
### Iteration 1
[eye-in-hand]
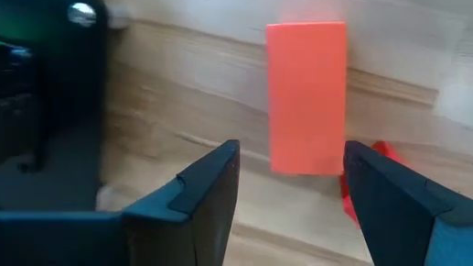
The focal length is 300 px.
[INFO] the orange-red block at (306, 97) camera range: 11 cm.

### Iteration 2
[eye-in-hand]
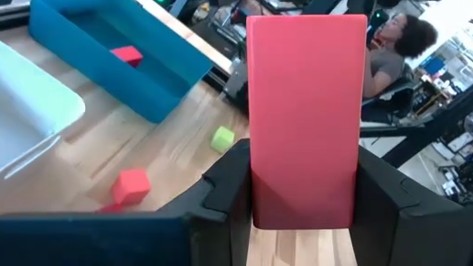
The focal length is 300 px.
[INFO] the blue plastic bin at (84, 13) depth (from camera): 54 cm.
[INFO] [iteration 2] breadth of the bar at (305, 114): 3 cm.
